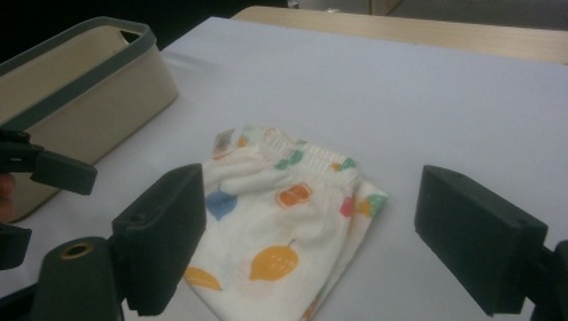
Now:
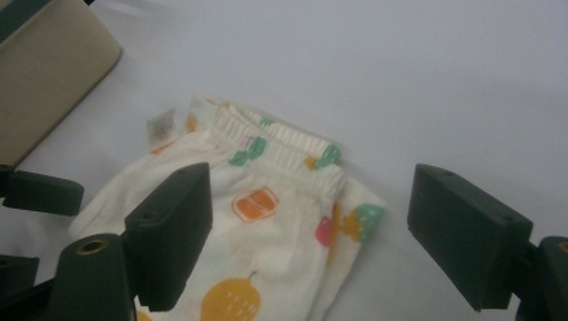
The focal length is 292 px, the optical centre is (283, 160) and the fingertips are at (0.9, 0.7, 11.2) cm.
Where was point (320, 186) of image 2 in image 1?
[343, 180]
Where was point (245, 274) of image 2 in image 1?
[286, 242]
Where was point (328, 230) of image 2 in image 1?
[350, 207]
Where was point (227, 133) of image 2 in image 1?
[273, 147]
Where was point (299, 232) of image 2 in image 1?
[328, 211]
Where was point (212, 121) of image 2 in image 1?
[261, 139]
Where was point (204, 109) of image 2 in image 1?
[254, 131]
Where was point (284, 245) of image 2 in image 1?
[316, 220]
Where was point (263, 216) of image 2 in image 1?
[299, 202]
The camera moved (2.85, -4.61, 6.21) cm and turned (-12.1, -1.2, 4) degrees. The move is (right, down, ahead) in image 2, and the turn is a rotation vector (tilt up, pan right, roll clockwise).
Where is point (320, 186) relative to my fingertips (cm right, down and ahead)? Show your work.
In image 1: (343, 180)
Lens distortion: small
With the camera's turn undone = (343, 180) rotated by (12.1, 1.2, -4) degrees = (349, 113)
Shift in y = 113 - 186 = -73 px
Pixels from centre = 113 - 160 = -47 px
Depth = (focal length * move down - pixels from centre * move ahead) / shift = (292 * (-4.61) - (-47) * 6.21) / (-73) = (-1346.12 - (-291.87)) / (-73) = -1054.25 / (-73) = 14.4 cm
Right of the camera = (x - centre x) * depth / focal length = (320 - 283) * 14.4 / 292 = 1.8 cm
Down from the camera = (y - centre y) * depth / focal length = (186 - 160) * 14.4 / 292 = 1.3 cm
From the fingertips = (right, down, depth) - fingertips = (1.8, 1.3, 14.4) - (0.9, 0.7, 11.2) = (0.9, 0.6, 3.2) cm
Would the fingertips close on that exact spot? no
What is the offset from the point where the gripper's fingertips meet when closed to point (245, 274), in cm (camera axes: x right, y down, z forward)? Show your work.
In image 1: (286, 242)
Lens distortion: small
With the camera's turn undone = (286, 242) rotated by (12.1, 1.2, -4) degrees = (295, 178)
Shift in y = 178 - 274 = -96 px
Pixels from centre = 178 - 160 = 18 px
Depth = (focal length * move down - pixels from centre * move ahead) / shift = (292 * (-4.61) - 18 * 6.21) / (-96) = (-1346.12 - 111.78) / (-96) = -1457.9 / (-96) = 15.2 cm
Right of the camera = (x - centre x) * depth / focal length = (245 - 283) * 15.2 / 292 = -2.0 cm
Down from the camera = (y - centre y) * depth / focal length = (274 - 160) * 15.2 / 292 = 5.9 cm
From the fingertips = (right, down, depth) - fingertips = (-2.0, 5.9, 15.2) - (0.9, 0.7, 11.2) = (-2.9, 5.2, 4.0) cm
Would the fingertips close on that exact spot? no
